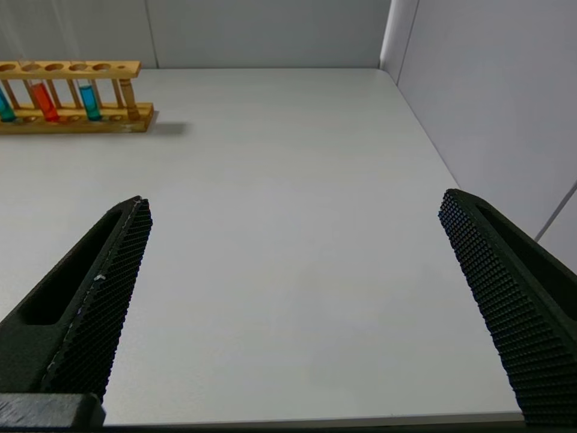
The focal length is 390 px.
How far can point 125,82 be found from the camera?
1.763ft

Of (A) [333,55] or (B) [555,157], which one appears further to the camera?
(A) [333,55]

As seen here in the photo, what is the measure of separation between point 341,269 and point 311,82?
0.483 m

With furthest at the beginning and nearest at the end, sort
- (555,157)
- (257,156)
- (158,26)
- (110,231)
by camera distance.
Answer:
1. (158,26)
2. (257,156)
3. (555,157)
4. (110,231)

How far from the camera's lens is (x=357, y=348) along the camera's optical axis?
1.024 ft

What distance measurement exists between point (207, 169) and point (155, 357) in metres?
0.277

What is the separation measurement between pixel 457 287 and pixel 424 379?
114 millimetres

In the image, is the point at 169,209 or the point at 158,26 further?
the point at 158,26

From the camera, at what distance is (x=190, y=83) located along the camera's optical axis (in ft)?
2.339

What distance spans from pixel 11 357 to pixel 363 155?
532mm

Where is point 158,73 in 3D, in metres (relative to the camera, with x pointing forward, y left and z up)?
(0.741, 0.251, 0.274)

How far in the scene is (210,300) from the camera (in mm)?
327

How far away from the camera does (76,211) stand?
0.399 metres

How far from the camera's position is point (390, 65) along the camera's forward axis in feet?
2.555

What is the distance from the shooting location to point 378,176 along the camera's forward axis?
521mm

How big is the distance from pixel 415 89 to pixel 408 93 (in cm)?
3.4

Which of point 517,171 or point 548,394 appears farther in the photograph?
point 517,171

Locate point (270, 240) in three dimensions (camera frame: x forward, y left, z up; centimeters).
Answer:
(40.3, 1.9, -2.5)

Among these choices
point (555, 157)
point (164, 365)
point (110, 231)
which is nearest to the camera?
point (110, 231)

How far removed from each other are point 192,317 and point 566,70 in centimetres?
39.0

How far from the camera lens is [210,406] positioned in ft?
0.844

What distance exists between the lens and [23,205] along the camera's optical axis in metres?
0.392

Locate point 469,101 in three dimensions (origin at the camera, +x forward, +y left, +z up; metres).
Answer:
(0.509, -0.228, 0.145)
